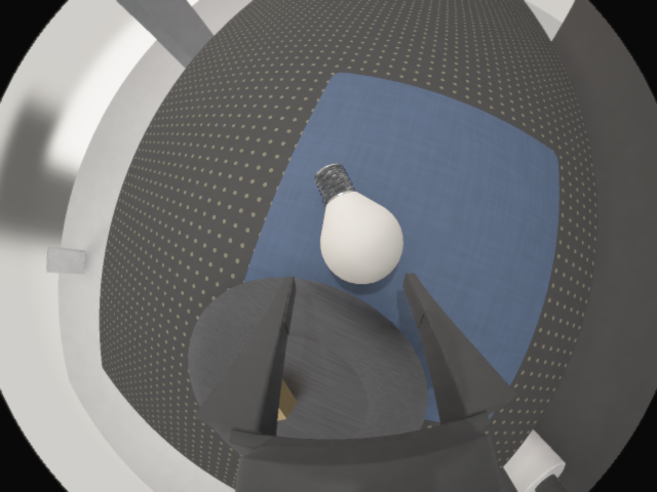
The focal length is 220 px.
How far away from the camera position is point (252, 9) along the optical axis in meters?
0.28

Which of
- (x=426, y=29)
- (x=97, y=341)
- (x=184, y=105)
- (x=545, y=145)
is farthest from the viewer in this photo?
(x=97, y=341)

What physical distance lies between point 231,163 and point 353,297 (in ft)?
0.62

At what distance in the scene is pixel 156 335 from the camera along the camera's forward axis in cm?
22.0

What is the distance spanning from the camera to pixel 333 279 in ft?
0.61

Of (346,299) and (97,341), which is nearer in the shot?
(346,299)

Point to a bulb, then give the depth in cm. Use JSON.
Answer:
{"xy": [356, 231], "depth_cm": 12.8}

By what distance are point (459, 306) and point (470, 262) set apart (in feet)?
0.13

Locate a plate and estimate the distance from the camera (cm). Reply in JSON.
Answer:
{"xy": [324, 361], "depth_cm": 17.6}

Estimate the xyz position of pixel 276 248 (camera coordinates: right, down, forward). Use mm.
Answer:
(-47, 2, 198)

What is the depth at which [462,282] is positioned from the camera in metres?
0.17

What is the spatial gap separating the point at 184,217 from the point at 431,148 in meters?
0.28

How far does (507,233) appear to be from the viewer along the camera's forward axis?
16.0cm

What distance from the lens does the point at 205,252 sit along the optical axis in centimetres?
21.3

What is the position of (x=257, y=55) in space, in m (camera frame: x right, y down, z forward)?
(-0.109, -0.290, 0.239)

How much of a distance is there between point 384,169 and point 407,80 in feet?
0.41

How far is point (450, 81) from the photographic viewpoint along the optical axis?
0.18 meters

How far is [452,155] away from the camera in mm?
177

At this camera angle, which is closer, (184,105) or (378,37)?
(378,37)
